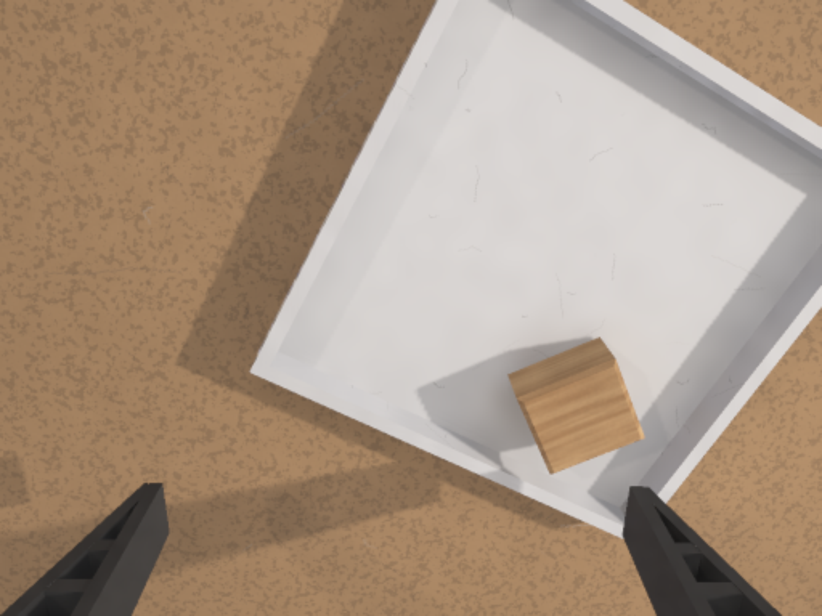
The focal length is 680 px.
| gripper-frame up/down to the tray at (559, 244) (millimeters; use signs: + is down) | -57 |
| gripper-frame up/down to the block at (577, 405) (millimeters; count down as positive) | -22 |
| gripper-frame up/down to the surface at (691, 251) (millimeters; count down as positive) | -55 |
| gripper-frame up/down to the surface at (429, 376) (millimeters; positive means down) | -23 |
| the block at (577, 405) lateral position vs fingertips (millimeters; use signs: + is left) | -42 |
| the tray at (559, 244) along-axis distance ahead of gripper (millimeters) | 25 |
